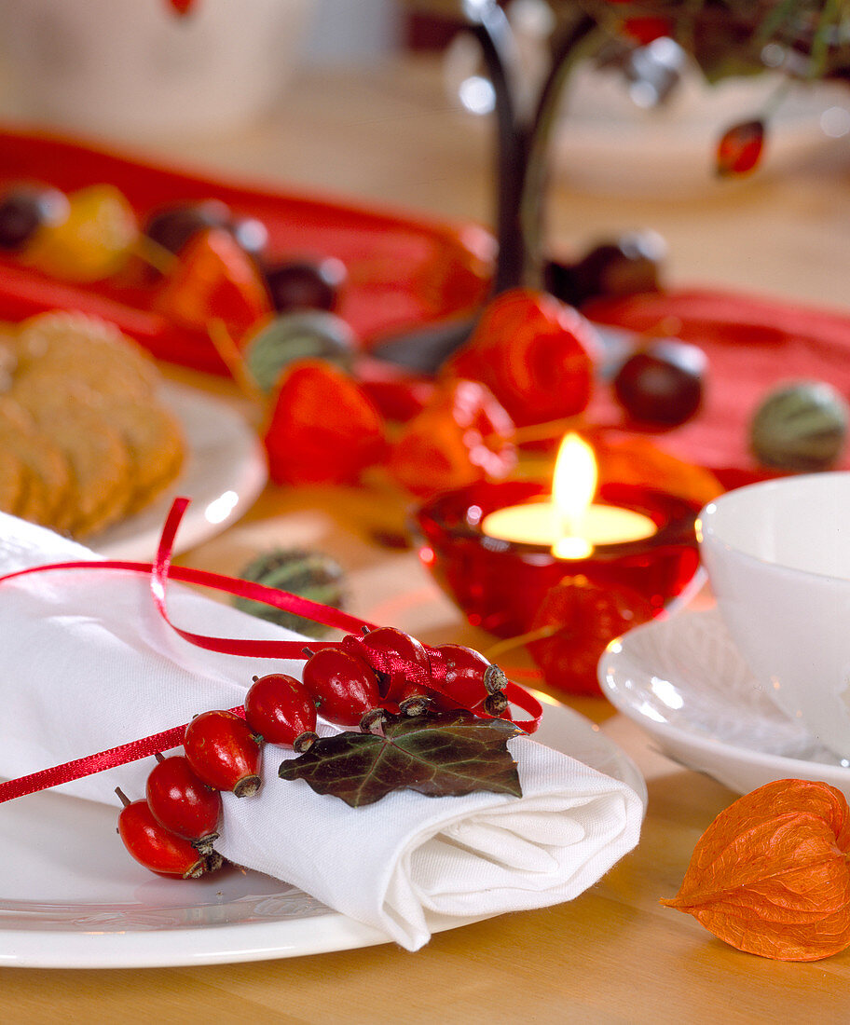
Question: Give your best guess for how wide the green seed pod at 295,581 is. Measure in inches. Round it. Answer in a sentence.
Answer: A gripper closing on the green seed pod at 295,581 needs an opening of about 1 inch.

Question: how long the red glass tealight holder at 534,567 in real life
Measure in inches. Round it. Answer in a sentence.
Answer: The maximum extent of the red glass tealight holder at 534,567 is roughly 3 inches.

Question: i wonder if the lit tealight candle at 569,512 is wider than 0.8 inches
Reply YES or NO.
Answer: YES

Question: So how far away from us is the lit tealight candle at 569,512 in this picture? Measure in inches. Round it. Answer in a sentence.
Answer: The z-distance from the camera to the lit tealight candle at 569,512 is 20 inches.

